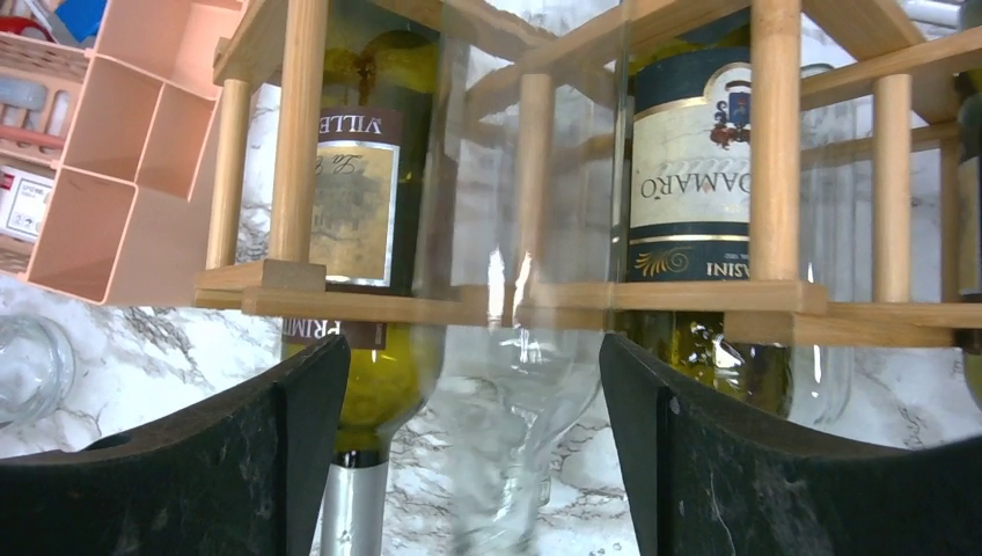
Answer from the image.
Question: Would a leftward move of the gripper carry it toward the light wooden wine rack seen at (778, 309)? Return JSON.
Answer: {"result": false}

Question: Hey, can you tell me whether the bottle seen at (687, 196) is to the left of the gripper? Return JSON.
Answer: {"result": false}

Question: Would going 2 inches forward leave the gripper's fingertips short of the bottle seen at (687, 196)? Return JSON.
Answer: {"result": true}

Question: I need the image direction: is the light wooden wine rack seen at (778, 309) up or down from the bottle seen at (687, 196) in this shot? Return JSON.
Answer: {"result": "down"}

